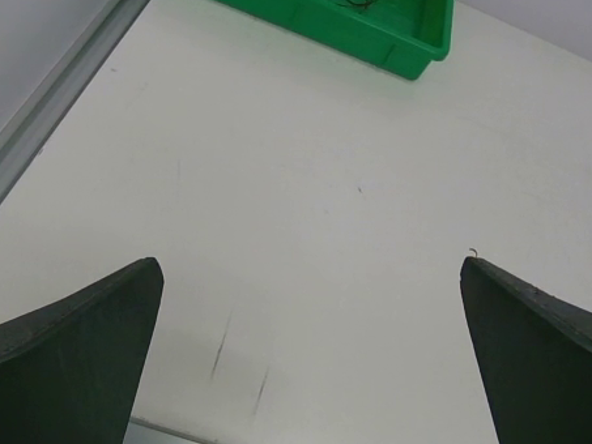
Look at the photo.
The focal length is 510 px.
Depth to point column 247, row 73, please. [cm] 57 cm.
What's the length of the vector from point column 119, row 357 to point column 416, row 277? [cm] 41 cm.
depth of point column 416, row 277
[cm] 50 cm.
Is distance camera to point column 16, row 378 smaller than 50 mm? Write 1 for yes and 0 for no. 0
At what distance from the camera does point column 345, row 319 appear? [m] 0.45 m.
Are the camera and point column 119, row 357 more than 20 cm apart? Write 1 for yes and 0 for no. 0
